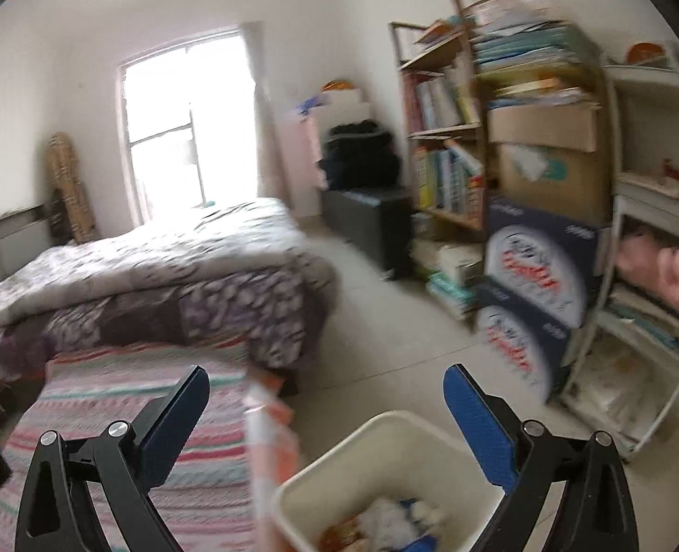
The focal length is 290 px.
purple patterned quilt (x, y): (150, 282)
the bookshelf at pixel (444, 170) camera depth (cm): 100
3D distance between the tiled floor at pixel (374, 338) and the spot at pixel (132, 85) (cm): 312
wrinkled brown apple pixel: no wrinkled brown apple in this image
